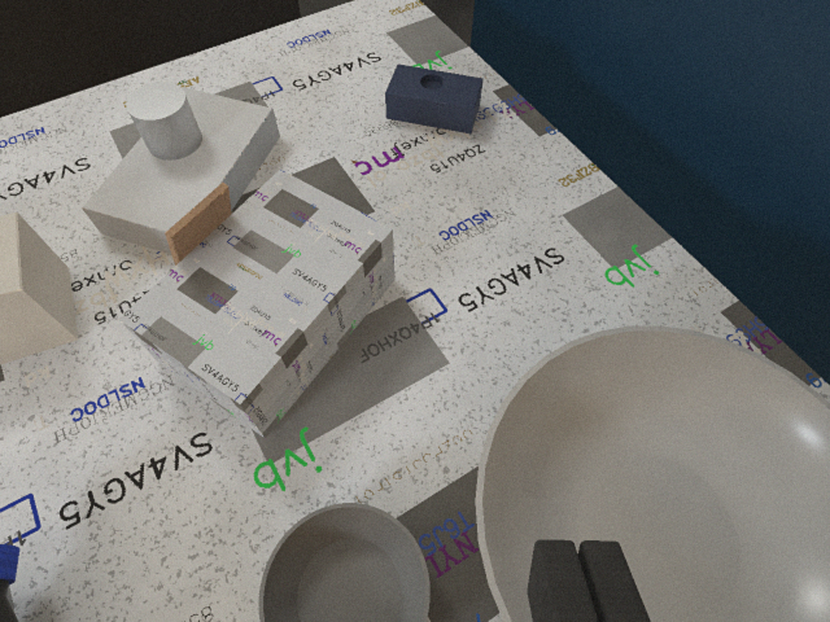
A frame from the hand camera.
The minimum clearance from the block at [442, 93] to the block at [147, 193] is 8.1 cm.
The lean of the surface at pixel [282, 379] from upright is 0°.
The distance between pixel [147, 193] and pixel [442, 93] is 21.3 cm.
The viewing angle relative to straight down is 31°.
